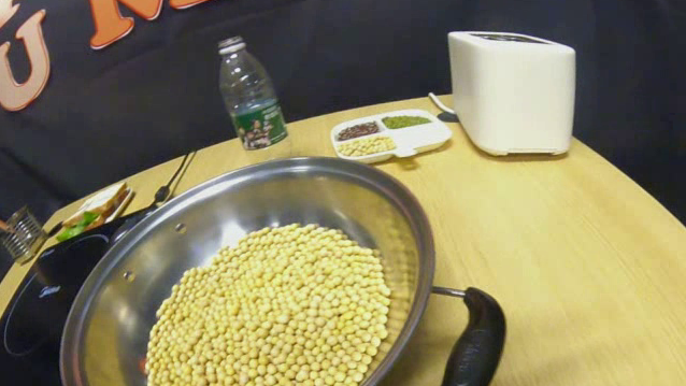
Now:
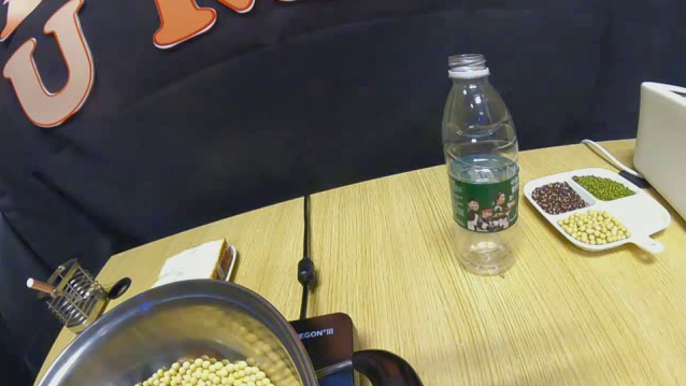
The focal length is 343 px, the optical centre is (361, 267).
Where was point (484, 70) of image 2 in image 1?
[240, 45]
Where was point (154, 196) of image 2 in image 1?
[89, 159]
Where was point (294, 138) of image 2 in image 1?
[185, 108]
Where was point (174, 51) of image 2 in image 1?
[104, 50]
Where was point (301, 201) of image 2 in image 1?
[187, 155]
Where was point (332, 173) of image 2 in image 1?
[214, 134]
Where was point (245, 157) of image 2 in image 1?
[151, 125]
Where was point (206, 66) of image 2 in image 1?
[126, 59]
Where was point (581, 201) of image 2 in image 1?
[374, 132]
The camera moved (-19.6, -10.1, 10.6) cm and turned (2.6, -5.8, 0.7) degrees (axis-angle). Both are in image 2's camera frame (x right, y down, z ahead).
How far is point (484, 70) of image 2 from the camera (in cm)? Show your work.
In image 1: (240, 45)
Lens distortion: too large to triangulate
Estimated depth ≈ 19.7 cm
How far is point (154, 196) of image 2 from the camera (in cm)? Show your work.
In image 1: (89, 159)
Lens distortion: too large to triangulate
Estimated depth ≈ 54.8 cm
